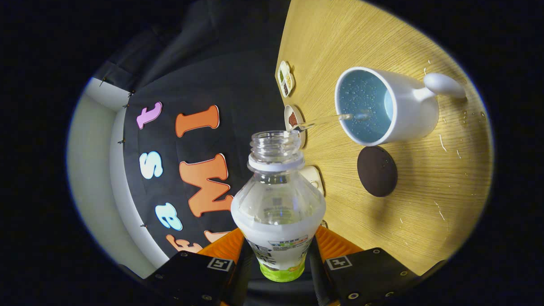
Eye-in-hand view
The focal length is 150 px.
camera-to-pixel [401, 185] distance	150mm
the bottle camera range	79mm
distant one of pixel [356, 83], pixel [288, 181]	pixel [356, 83]
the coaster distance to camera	200mm
